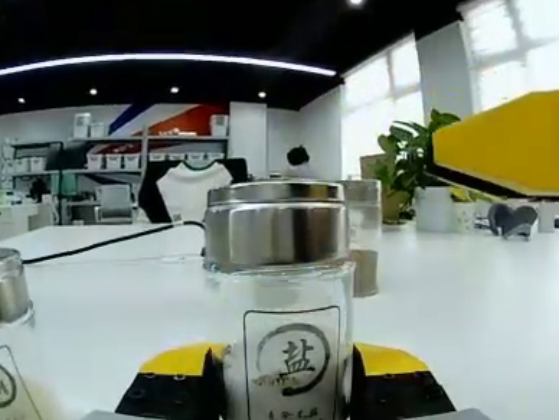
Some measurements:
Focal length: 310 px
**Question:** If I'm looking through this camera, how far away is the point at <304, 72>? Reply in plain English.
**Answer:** It's roughly 472 centimeters from the lens.

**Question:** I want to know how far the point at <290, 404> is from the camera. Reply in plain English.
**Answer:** About 7 centimeters from the camera.

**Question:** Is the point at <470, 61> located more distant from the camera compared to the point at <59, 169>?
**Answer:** No.

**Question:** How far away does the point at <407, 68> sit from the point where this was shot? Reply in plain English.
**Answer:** It's roughly 290 centimeters from the lens.

